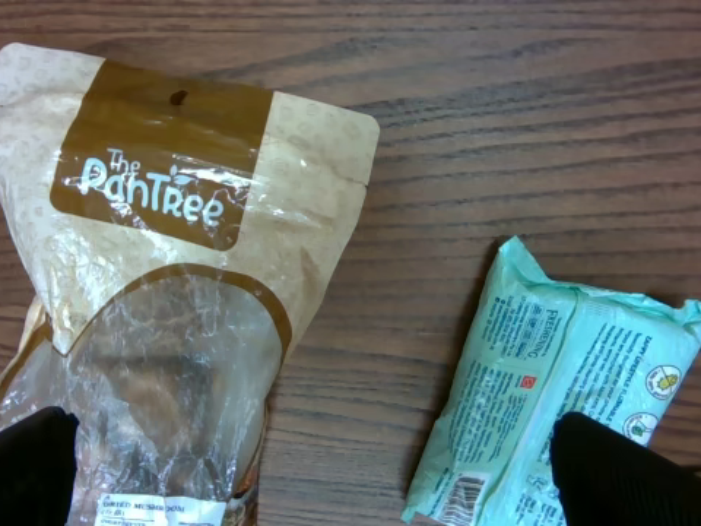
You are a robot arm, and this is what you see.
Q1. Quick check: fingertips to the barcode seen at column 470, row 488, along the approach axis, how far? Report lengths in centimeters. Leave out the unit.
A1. 6.2

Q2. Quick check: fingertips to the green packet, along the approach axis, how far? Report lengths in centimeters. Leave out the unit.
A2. 7.1

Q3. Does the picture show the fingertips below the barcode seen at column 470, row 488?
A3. no

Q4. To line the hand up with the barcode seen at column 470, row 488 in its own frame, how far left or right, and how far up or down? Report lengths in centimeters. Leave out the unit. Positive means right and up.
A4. 5.7, -8.9

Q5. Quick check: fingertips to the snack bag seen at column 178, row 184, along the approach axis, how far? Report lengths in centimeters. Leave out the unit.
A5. 9.9

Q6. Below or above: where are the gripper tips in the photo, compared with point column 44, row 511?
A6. above

